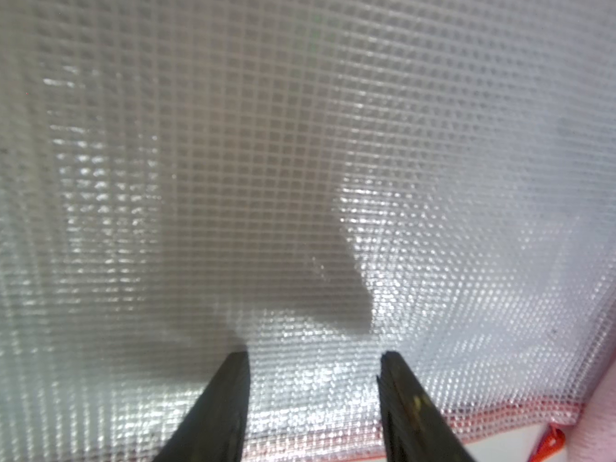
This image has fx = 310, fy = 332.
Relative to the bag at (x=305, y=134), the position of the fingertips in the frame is lower.
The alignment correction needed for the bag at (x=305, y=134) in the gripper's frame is 0.003 metres to the left and 0.064 metres up.
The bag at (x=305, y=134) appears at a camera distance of 0.082 metres.
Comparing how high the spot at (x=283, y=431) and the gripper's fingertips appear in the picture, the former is lower.
